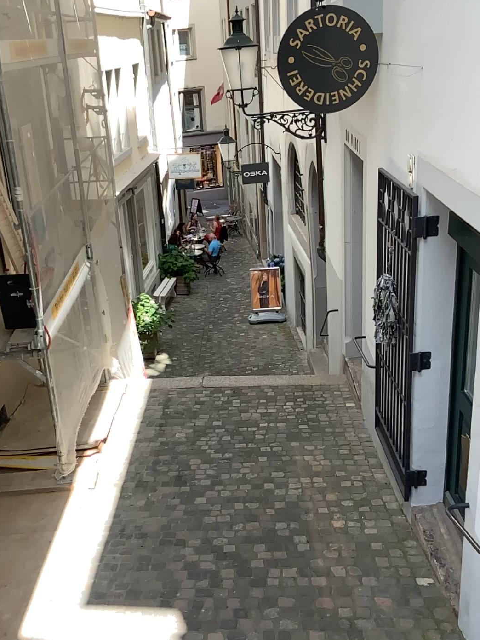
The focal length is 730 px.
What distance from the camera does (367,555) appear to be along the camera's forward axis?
4607 mm

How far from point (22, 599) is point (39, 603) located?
0.10 metres

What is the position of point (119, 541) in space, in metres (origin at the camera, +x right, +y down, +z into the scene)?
(-0.82, 1.50, 4.92)

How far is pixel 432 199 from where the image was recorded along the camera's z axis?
4289mm

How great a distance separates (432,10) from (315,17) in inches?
38.2

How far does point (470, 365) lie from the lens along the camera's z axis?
446 centimetres

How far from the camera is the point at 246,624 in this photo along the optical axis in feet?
13.1

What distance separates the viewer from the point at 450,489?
15.7ft

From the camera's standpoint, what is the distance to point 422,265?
4.47 metres

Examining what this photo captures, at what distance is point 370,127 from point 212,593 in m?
3.20

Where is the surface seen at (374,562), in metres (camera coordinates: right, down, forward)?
(0.83, 1.50, 4.52)

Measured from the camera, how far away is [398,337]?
4853mm

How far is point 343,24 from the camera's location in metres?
4.37

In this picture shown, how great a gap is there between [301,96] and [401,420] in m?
2.22

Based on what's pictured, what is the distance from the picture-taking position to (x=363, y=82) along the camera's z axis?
450 cm

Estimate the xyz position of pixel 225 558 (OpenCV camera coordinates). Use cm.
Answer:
(-9, 152, 463)
